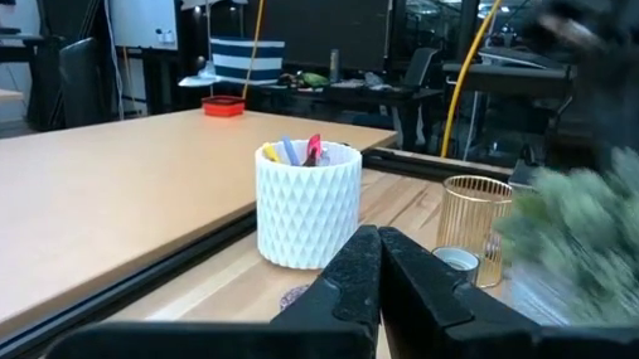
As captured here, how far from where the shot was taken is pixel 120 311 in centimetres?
38.4

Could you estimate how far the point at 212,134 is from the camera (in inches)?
42.54

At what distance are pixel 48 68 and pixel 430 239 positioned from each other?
10.456ft

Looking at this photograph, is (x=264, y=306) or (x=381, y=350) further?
(x=264, y=306)

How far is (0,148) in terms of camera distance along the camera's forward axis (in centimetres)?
93.3

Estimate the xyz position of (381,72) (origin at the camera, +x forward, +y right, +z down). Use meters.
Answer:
(2.246, 0.343, -0.594)

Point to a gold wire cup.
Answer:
[474,228]

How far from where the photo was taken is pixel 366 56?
227.1 cm

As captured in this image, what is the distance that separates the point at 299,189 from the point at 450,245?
176 millimetres

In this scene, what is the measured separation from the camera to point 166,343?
3.5 centimetres

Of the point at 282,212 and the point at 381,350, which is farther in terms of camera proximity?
the point at 282,212

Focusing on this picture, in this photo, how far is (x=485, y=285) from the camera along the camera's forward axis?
433 mm

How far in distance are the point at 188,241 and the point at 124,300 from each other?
0.431ft

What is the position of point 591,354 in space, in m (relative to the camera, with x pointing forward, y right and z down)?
(0.033, 0.023, 0.015)

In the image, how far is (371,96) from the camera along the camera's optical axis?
6.824 ft

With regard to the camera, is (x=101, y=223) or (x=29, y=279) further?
(x=101, y=223)

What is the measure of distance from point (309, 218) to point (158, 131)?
81.0 centimetres

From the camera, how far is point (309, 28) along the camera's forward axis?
235.7 cm
